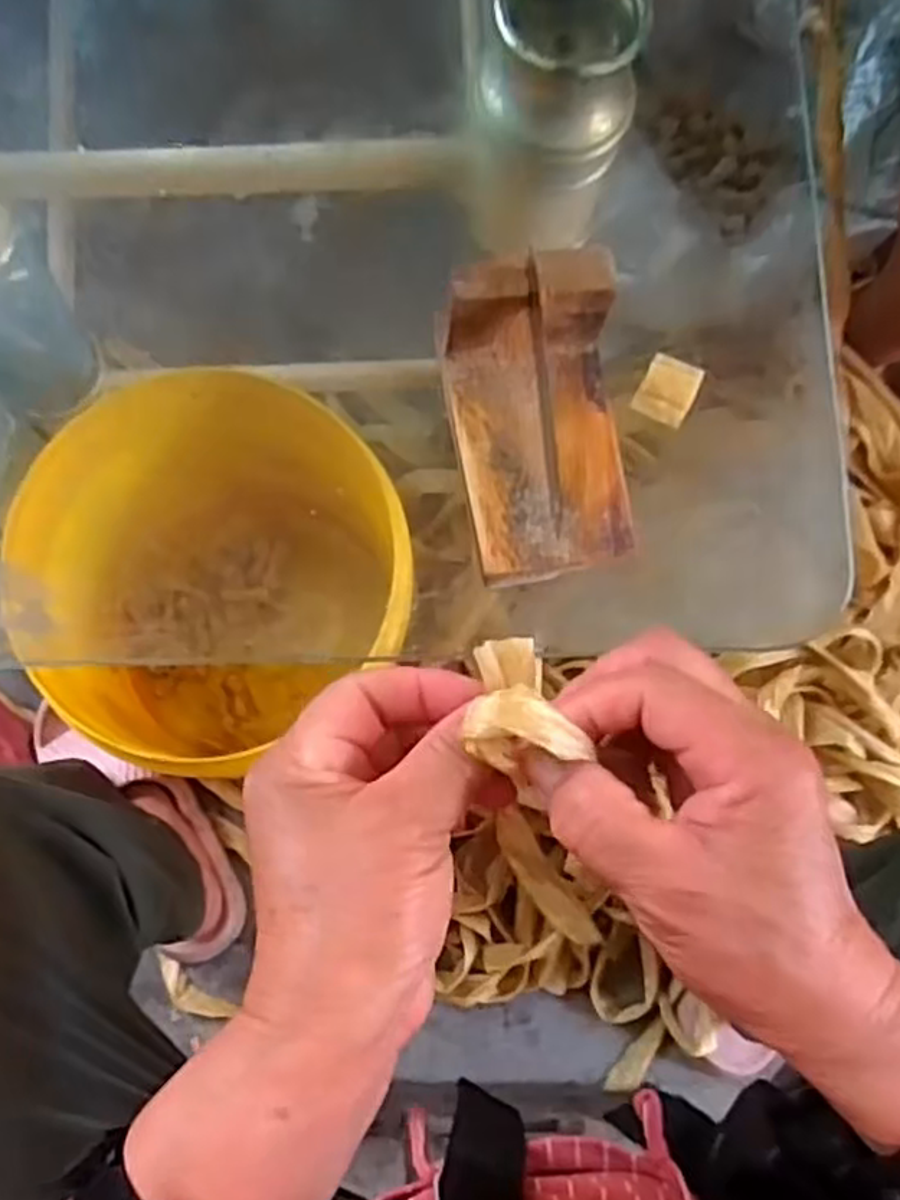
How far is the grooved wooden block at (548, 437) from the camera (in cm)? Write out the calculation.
Edge pixels: (524, 254), (546, 580)
Real size ≈ 12.2 cm
Size in the image = √((546 − 524)² + (580 − 254)²) = 327 px
Focal length ≈ 950 px
Depth = focal length × real size ÷ size in the image = 950 × 12.2 ÷ 327 = 35.4 cm
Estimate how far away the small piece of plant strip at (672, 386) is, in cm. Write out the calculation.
Edge pixels: (685, 361), (654, 423)
Real size ≈ 2.9 cm
Size in the image = √((685 − 654)² + (423 − 361)²) = 69 px
Depth = focal length × real size ÷ size in the image = 950 × 2.9 ÷ 69 = 39.9 cm
